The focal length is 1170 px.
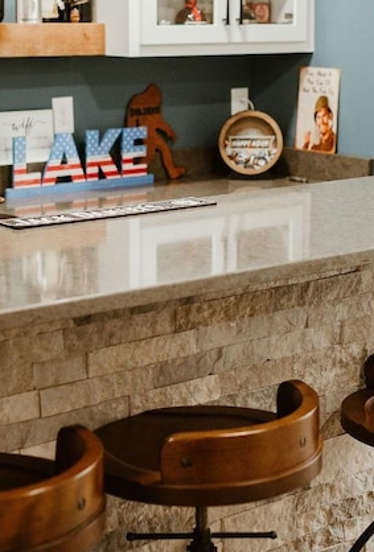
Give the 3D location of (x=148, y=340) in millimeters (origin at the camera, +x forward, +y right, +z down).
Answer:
(2314, -75, 125)

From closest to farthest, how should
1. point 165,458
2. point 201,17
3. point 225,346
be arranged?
point 165,458, point 225,346, point 201,17

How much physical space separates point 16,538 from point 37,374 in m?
0.52

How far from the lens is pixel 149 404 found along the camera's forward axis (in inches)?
92.4

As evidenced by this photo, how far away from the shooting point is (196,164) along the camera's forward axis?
4723mm

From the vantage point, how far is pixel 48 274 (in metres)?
1.97

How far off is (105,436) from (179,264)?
0.35 m

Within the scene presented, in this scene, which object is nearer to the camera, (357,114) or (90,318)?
(90,318)

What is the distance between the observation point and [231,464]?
1915 millimetres

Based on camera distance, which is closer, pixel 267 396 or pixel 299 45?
pixel 267 396

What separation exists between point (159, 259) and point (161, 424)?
12.5 inches

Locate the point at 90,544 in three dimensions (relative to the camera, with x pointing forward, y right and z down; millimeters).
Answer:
(1793, -145, 404)

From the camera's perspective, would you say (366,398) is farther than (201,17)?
No

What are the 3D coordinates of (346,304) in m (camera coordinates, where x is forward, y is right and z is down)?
(2.63, 0.36, 0.06)

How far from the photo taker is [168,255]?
6.97ft

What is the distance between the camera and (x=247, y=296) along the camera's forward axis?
244cm

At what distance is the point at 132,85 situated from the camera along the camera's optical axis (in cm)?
452

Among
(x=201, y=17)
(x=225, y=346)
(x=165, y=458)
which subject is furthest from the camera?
(x=201, y=17)

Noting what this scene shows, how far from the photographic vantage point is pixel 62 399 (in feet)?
7.24

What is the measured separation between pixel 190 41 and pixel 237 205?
1593mm

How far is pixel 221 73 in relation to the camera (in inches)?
188

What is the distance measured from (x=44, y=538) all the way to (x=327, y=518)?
1163 millimetres

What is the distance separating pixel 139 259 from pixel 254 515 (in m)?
0.78
